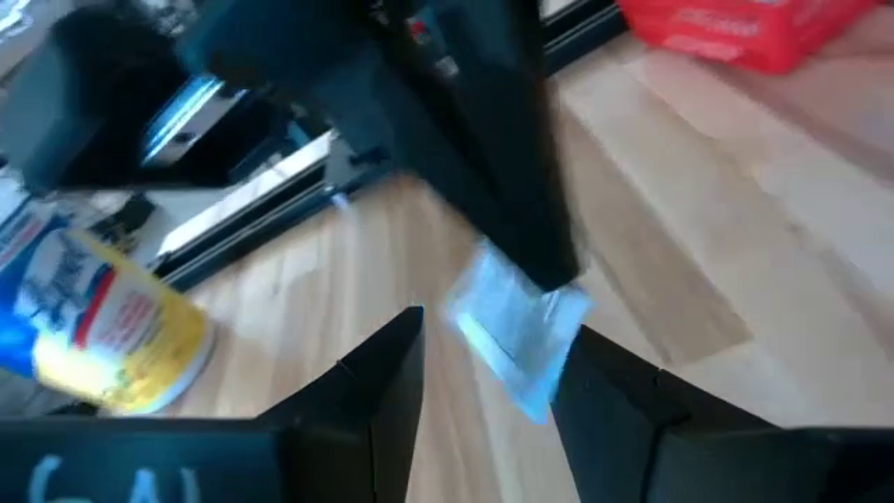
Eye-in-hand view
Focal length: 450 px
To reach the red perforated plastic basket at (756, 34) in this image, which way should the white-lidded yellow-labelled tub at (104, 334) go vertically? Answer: up
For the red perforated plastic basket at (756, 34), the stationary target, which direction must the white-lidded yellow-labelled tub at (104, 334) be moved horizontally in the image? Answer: right
